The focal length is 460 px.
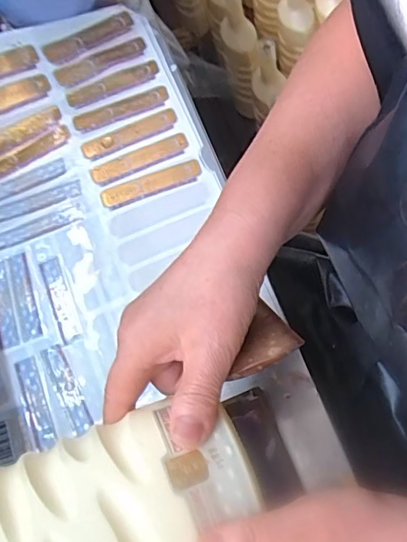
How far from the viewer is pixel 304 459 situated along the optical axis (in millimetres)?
335

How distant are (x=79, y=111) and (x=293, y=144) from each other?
11.40 inches

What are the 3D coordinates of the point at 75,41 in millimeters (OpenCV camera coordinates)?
(-109, -210, 550)

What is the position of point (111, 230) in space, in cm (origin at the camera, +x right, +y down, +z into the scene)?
(-7.2, -2.7, 45.6)

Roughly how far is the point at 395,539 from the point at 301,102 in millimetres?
264

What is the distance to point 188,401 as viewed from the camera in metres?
0.244

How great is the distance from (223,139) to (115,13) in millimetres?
601

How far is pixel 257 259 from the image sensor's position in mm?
262

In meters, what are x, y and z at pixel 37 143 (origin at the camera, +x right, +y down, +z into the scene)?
(-0.143, -0.107, 0.520)

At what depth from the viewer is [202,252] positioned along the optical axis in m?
0.266

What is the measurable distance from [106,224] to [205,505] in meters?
0.293

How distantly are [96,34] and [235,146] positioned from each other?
63.7 cm

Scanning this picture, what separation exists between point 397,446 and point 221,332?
0.160 meters

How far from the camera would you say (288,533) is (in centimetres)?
20.8

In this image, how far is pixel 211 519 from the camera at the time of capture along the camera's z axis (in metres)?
0.223

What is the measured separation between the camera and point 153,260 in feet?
1.432

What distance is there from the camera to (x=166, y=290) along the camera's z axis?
26.7cm

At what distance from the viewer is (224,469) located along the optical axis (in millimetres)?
232
